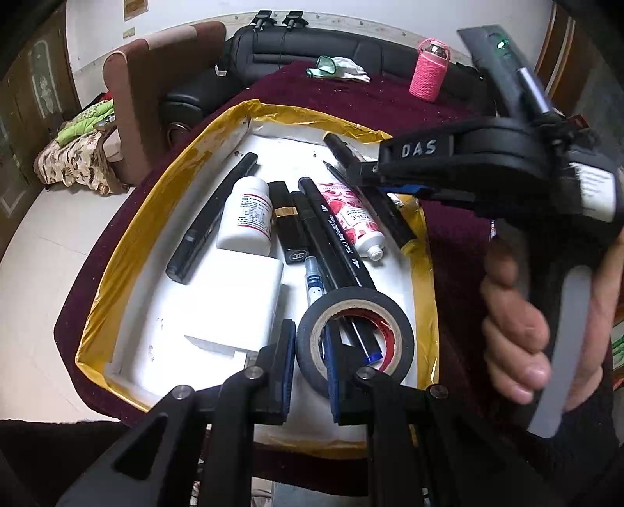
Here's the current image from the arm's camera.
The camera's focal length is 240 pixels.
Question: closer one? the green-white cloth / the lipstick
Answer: the lipstick

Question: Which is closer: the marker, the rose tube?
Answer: the marker

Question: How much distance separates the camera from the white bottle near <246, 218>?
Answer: about 14.3 centimetres

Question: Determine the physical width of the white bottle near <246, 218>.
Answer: about 3.2 centimetres

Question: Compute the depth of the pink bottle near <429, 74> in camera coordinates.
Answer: about 40.6 centimetres

